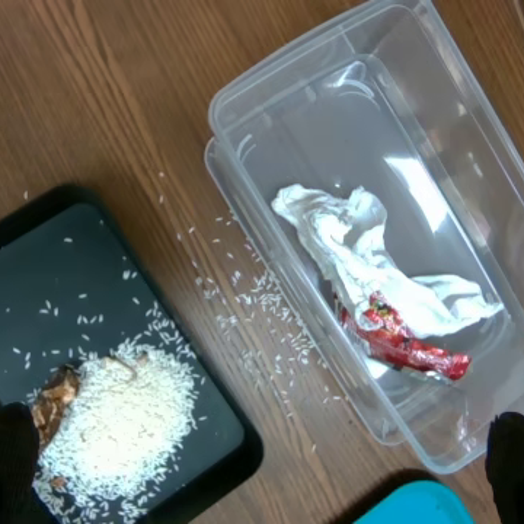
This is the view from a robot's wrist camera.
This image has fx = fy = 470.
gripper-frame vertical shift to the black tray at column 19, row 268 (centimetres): 9.7 down
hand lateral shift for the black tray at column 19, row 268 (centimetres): 19.8 left
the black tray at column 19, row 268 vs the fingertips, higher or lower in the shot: higher
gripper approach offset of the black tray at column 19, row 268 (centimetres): 26.6
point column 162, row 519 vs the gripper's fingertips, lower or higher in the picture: lower
